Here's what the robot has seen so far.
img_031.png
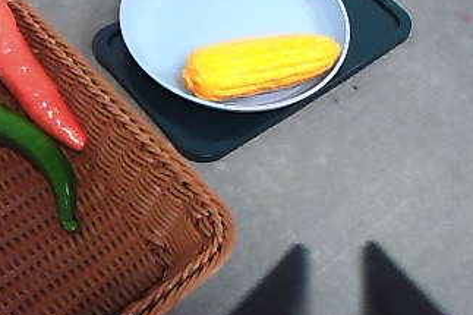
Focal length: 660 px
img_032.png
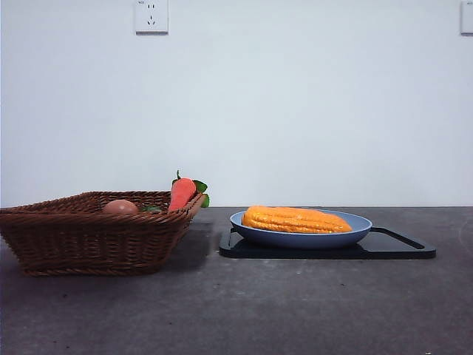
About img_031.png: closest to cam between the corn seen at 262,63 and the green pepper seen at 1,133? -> The green pepper is closest.
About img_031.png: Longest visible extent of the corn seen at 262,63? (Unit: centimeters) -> My estimate is 13.6 cm.
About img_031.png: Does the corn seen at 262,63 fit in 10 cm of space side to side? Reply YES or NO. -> YES
